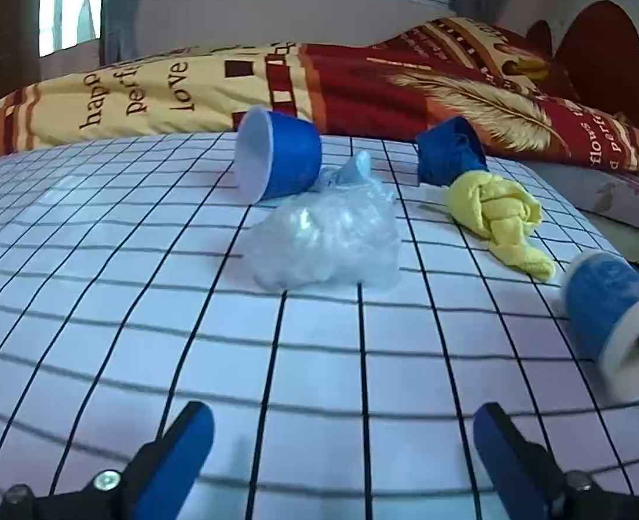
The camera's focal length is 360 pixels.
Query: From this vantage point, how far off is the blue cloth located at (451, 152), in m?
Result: Roughly 0.334 m
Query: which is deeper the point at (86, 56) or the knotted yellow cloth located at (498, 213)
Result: The point at (86, 56)
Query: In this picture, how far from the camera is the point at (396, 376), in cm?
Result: Roughly 16.8 cm
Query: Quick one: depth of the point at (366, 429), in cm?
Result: Roughly 14.2 cm
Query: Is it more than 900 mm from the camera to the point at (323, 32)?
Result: Yep
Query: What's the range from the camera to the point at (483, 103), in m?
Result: Roughly 0.531 m
